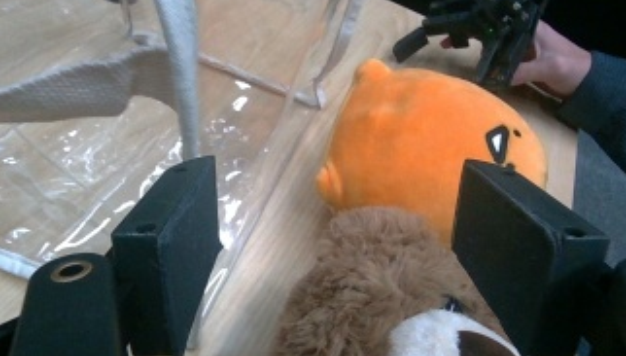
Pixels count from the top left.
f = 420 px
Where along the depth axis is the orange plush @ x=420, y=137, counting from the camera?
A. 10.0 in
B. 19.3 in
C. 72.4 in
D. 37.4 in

A.

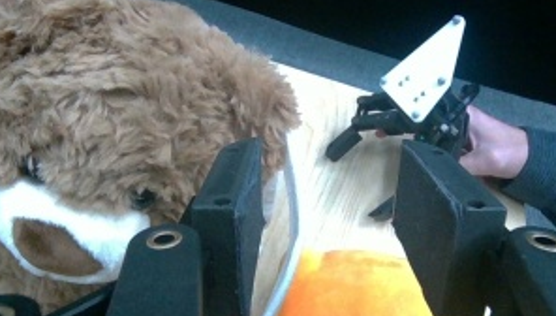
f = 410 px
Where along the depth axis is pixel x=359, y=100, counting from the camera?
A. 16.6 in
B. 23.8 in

A.

